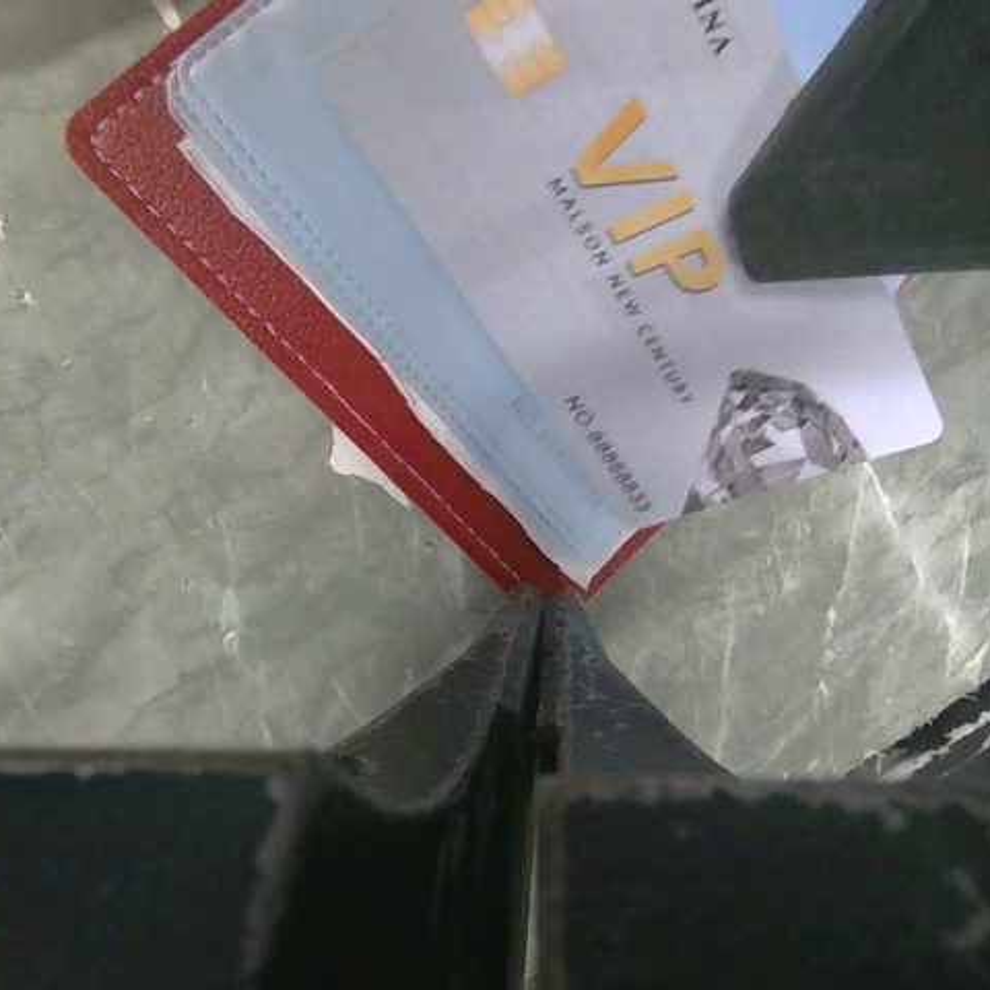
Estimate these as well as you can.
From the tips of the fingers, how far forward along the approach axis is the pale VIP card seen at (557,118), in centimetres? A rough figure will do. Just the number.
3
